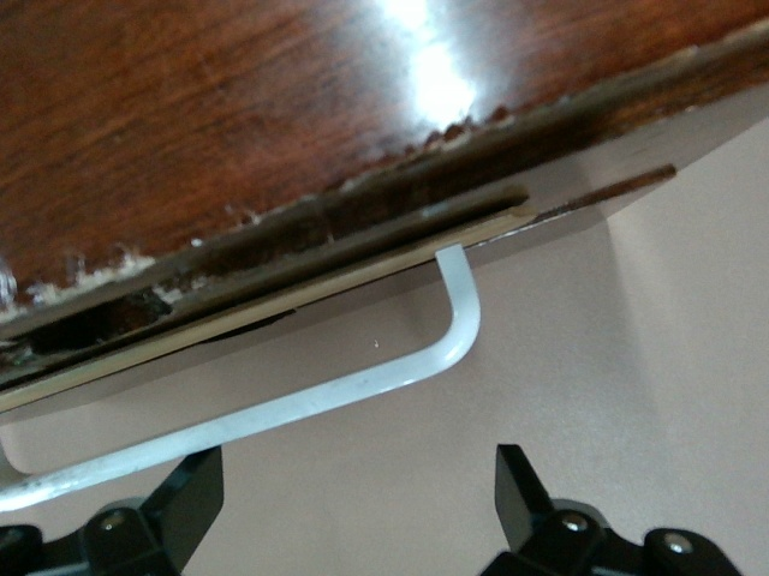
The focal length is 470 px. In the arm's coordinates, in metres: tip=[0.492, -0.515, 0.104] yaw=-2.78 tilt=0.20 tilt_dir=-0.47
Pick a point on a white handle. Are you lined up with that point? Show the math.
White handle: pixel (397, 366)
Spot straight below the gripper: (397, 407)
Error right in the image ≈ 0.019 m
Error up in the image ≈ 0.041 m
Image right, in the arm's axes = (cos(yaw), sin(yaw)) = (cos(-2.78), sin(-2.78)) = (-0.935, -0.354)
Image up, in the arm's axes = (-sin(yaw), cos(yaw)) = (0.354, -0.935)
Move = error right × image right + error up × image up = 0.019 × (-0.935, -0.354) + 0.041 × (0.354, -0.935) = (-0.003, -0.045) m
New position = tip + move = (0.492, -0.515) + (-0.003, -0.045) = (0.489, -0.560) m
Length of the move = √((-0.003)² + (-0.045)²) = 0.045 m
Lined up (within 0.02 m)? 0.045 ≥ 0.02, so no
